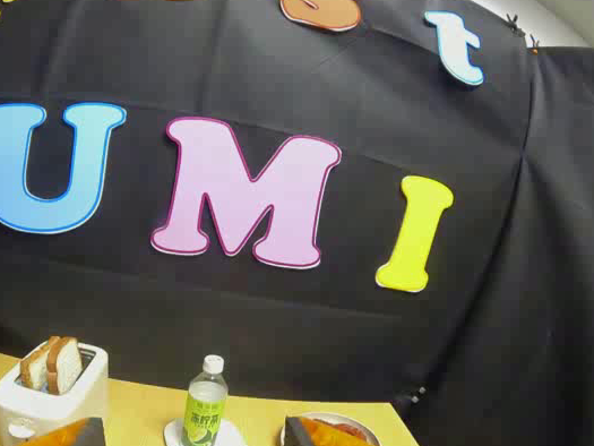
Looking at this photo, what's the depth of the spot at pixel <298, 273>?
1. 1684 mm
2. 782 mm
2.
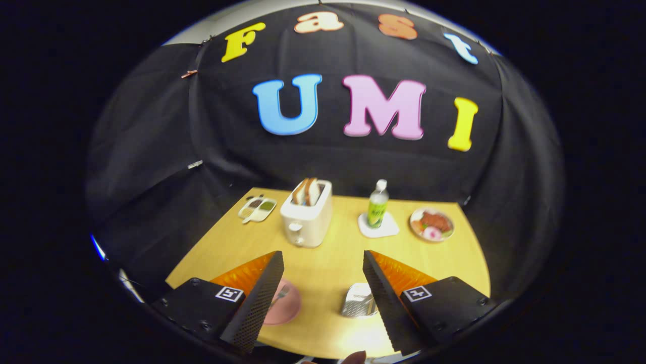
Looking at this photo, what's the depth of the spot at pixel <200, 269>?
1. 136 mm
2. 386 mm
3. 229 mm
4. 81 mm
2.
